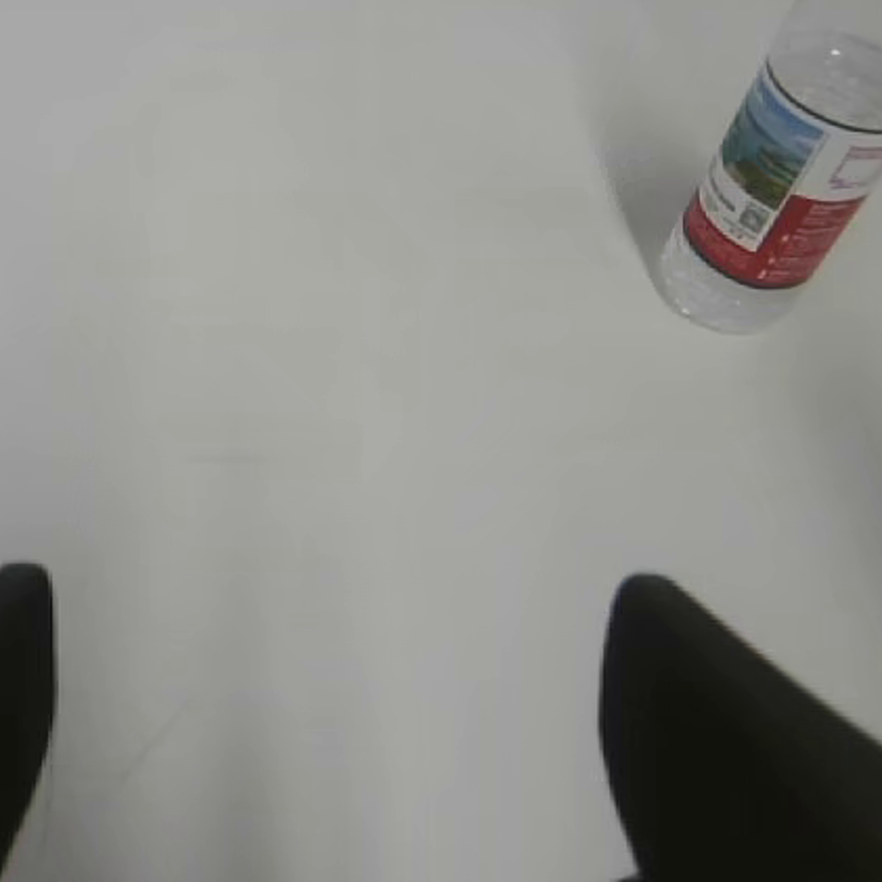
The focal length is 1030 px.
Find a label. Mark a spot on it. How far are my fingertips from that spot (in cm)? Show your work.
Where the fingertips would meet: pixel (346, 627), depth ≈ 12.0 cm
Label: pixel (782, 185), depth ≈ 39.8 cm
Ahead = object depth - fingertip depth = 39.8 - 12.0 = 27.8 cm
Right of the fingertips ≈ 17.3 cm
Down from the fingertips ≈ -9.6 cm
Total distance = √(ahead² + right² + down²) = √(27.8² + 17.3² + (-9.6)²) = 34.1 cm
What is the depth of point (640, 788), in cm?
10.8
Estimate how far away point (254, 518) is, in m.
0.39
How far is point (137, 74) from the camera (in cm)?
56.4
